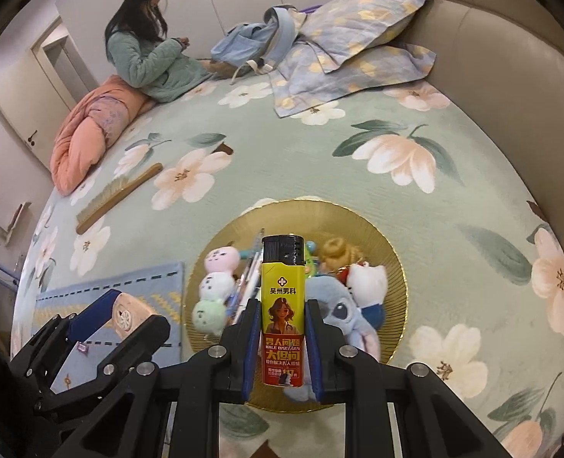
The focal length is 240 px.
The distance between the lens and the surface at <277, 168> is 16 inches.
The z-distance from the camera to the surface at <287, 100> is 22 inches.
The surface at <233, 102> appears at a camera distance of 25 inches.
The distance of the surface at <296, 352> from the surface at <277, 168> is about 14 inches.
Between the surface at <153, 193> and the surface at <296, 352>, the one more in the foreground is the surface at <296, 352>.
